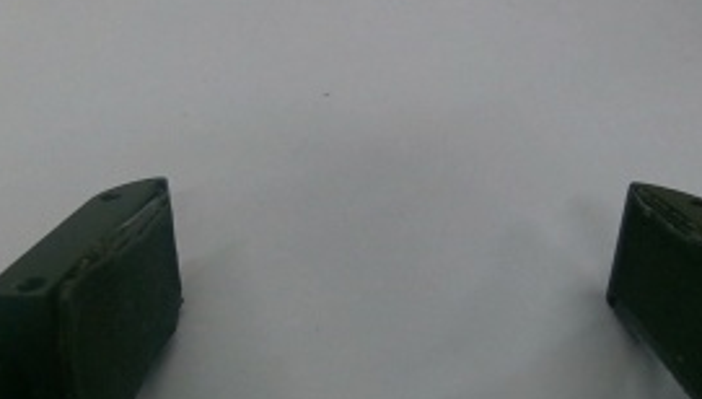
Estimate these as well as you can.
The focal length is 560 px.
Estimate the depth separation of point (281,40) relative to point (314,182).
Approx. 0.028 m
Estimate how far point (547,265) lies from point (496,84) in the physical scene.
Approx. 0.051 m
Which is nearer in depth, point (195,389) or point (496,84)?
Point (195,389)
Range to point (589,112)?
Approx. 0.134 m
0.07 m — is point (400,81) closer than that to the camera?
No
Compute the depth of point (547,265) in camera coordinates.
Approx. 0.109 m
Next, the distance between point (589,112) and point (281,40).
Approx. 0.079 m
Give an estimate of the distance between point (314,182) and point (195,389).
Approx. 0.049 m
